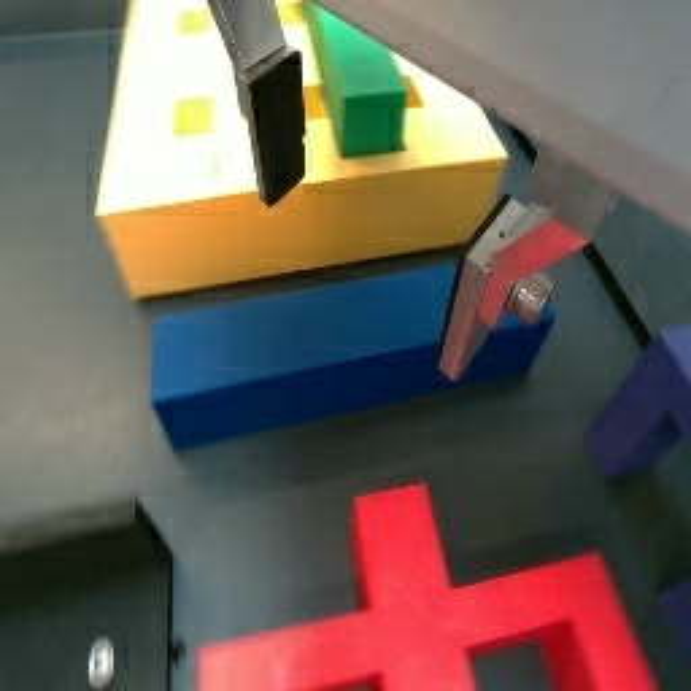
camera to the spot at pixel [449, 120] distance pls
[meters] Approximately 0.262 meters.
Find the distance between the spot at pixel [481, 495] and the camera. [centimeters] Approximately 20.7 centimeters.
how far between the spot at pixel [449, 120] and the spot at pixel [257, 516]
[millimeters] Approximately 208 millimeters.
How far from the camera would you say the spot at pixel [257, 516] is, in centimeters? Approximately 19.9 centimeters.
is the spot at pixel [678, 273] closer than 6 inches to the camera Nope.
